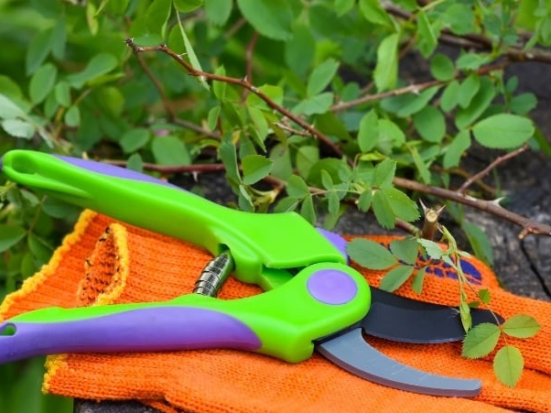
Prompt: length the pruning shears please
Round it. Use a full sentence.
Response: A ruler laid along the pruning shears would read about 18cm.

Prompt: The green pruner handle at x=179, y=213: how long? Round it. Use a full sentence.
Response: End to end, the green pruner handle at x=179, y=213 spans about 13cm.

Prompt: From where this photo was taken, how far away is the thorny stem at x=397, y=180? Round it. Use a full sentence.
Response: Relative to the camera, the thorny stem at x=397, y=180 sits at a depth of 64cm.

